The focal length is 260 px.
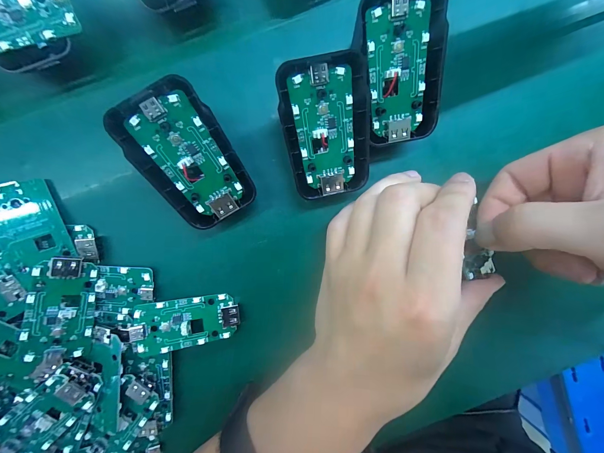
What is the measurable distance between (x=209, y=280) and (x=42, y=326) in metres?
0.094

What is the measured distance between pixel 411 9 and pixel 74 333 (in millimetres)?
260

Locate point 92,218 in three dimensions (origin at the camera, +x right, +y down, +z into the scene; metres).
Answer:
(-0.133, -0.005, 0.163)

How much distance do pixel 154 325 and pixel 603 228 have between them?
22.6 centimetres

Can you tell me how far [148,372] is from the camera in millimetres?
166

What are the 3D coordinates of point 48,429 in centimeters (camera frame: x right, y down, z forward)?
(-15.2, 12.2, 15.4)

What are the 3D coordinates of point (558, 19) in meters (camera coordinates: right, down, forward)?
(0.165, -0.133, 0.165)

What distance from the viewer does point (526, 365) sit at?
209 millimetres

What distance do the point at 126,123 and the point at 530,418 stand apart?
104.3 cm

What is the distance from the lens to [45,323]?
148 mm

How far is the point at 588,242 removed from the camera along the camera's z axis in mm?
101

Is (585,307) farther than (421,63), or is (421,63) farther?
(585,307)

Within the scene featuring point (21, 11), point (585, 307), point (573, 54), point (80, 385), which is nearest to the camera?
point (21, 11)

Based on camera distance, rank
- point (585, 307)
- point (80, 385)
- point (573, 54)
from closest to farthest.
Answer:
1. point (80, 385)
2. point (573, 54)
3. point (585, 307)

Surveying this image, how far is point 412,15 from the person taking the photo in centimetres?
12.7

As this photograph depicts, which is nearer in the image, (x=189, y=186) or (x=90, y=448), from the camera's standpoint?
(x=189, y=186)

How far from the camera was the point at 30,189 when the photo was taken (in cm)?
15.0

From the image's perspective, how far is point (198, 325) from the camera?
168mm

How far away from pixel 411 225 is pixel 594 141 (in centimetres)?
9.1

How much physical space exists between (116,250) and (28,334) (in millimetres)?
61

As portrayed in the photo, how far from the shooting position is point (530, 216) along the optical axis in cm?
11.4

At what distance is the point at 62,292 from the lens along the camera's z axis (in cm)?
15.2
